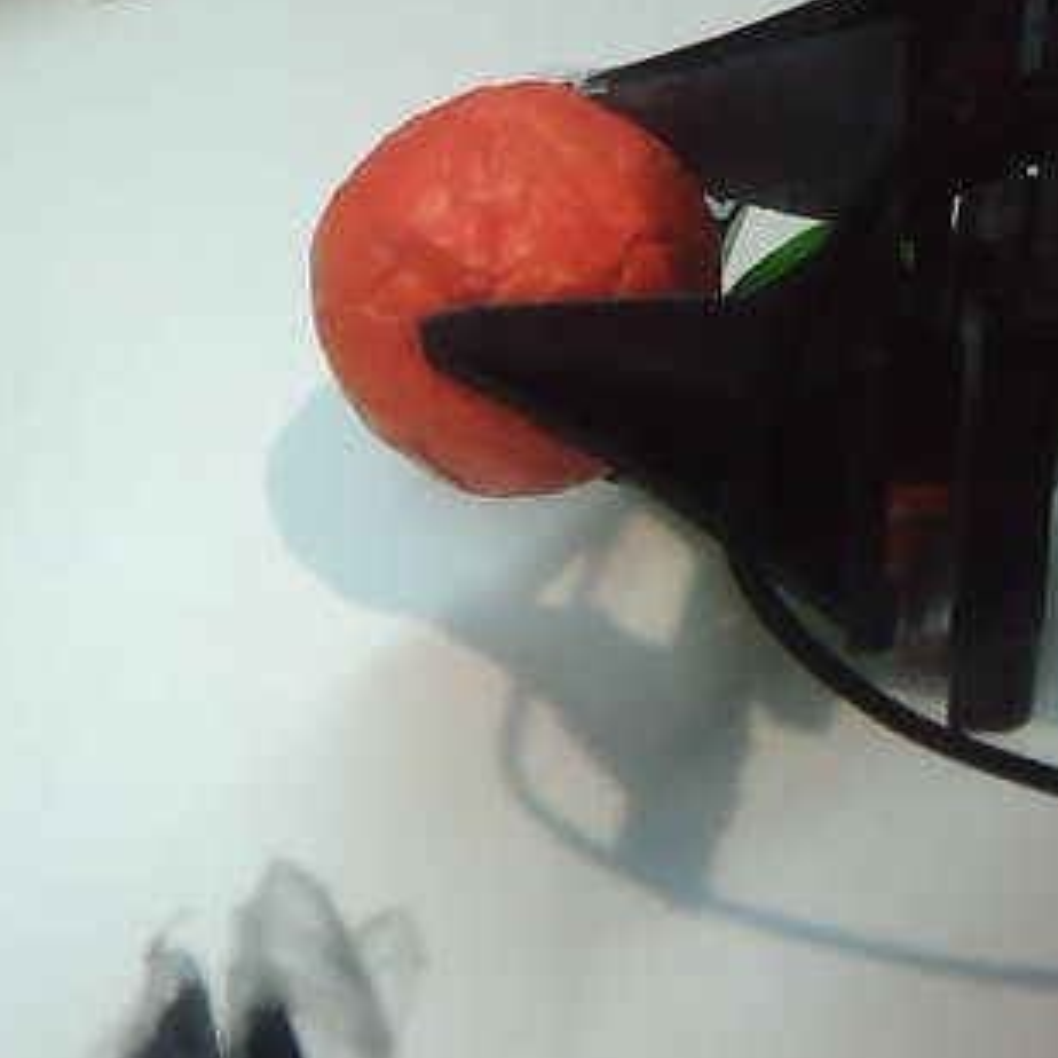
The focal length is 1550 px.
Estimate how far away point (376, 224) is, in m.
0.263
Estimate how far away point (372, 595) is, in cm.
35.9
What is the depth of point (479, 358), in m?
0.253
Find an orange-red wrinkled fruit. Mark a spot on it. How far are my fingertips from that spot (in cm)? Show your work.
Where the fingertips would meet: pixel (220, 1055), depth ≈ 9.5 cm
Orange-red wrinkled fruit: pixel (516, 194), depth ≈ 25.6 cm
Forward = object depth - fingertip depth = 25.6 - 9.5 = 16.1 cm
Right of the fingertips ≈ 3.3 cm
Down from the fingertips ≈ -7.7 cm
Total distance = sqrt(forward^2 + right^2 + down^2) = sqrt(16.1^2 + 3.3^2 + (-7.7)^2) = 18.1 cm
